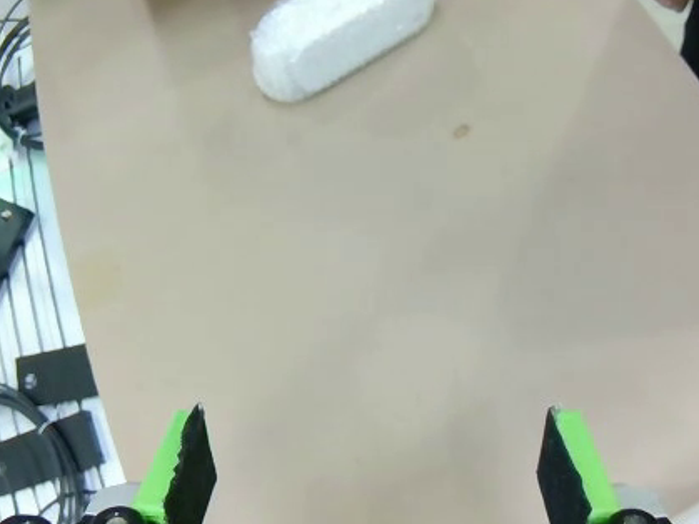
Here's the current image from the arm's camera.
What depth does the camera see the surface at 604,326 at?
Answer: 43.3 cm, roughly.
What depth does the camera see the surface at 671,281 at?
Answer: 43.7 cm, roughly.
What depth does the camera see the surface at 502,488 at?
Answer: 40.5 cm, roughly.
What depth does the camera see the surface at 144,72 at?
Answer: 54.4 cm, roughly.
